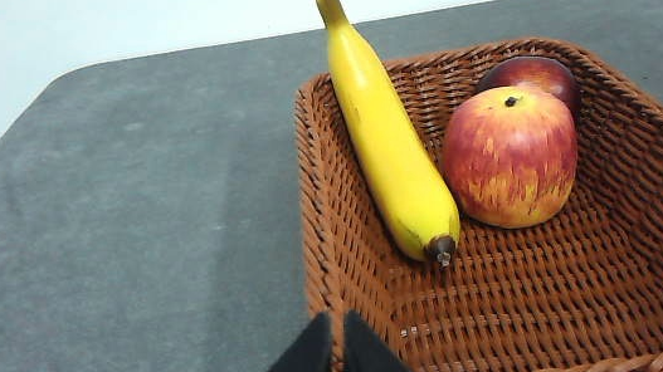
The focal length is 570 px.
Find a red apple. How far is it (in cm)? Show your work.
Pixel: (508, 156)
Edge pixels: (509, 87), (509, 228)
Apparent size = 228 - 87 = 141 px
Physical size ≈ 7.5 cm
Depth = focal length × physical size / apparent size = 570 × 7.5 / 141 = 30.3 cm
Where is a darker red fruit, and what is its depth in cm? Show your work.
Pixel: (532, 76)
Edge pixels: (492, 68), (578, 93)
Apparent size = √((578 - 492)² + (93 - 68)²) = 90 px
Physical size ≈ 5.1 cm
Depth = focal length × physical size / apparent size = 570 × 5.1 / 90 = 32.3 cm
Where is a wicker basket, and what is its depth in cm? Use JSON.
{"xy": [630, 367], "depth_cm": 17.6}
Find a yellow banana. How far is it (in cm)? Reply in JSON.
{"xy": [389, 147], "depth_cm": 32.2}
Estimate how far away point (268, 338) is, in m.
0.284
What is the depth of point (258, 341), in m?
0.283
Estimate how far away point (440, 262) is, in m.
0.262
